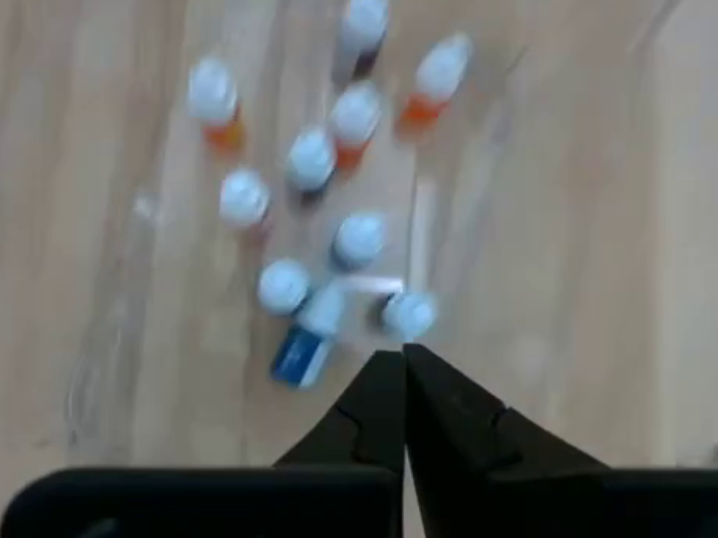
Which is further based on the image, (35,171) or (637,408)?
(637,408)

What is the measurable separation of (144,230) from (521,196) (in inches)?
6.56

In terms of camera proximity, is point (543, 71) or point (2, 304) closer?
point (2, 304)

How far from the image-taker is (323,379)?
0.21 metres

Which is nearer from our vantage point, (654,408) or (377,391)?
(377,391)

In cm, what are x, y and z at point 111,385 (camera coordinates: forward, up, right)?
(19.9, -4.7, -9.9)

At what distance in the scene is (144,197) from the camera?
21.0cm

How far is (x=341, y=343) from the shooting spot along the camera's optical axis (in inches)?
8.37

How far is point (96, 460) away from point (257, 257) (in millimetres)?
103

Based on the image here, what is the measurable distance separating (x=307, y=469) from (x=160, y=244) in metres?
0.19

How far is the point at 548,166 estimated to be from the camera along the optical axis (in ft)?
0.77

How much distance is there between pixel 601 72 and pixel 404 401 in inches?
9.19

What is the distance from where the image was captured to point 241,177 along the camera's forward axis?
0.17 metres

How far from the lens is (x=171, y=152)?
0.701ft

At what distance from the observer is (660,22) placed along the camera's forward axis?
0.832 ft

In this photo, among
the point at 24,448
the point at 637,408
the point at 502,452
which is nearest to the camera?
the point at 502,452

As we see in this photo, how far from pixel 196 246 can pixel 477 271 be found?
0.402 feet

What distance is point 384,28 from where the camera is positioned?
195mm

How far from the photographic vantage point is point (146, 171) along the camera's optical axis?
211 millimetres

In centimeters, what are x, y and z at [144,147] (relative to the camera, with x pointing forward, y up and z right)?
(21.2, 5.1, -9.1)

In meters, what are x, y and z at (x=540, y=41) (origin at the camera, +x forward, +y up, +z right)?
(0.243, 0.110, 0.087)

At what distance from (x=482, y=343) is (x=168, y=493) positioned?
200 mm

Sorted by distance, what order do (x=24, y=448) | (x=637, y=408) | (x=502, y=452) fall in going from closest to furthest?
(x=502, y=452) < (x=24, y=448) < (x=637, y=408)
